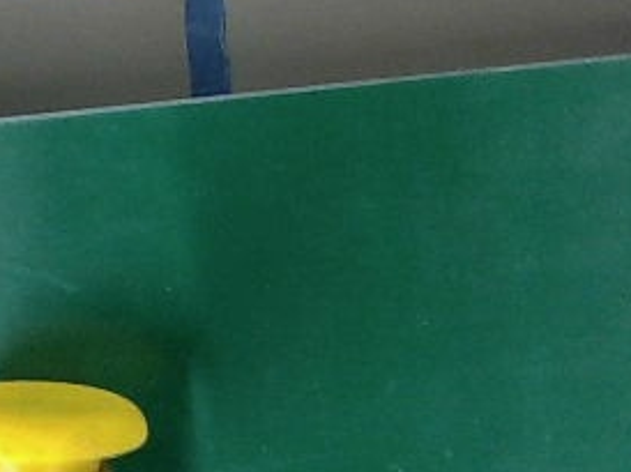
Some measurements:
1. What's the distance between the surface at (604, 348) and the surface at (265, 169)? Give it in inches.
2.8 in.
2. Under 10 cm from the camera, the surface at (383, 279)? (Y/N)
N.
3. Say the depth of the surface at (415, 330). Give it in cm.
20.3 cm.
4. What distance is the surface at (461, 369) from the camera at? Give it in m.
0.204 m.
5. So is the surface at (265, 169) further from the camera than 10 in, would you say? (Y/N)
N.
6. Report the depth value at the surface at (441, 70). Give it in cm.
27.0 cm.
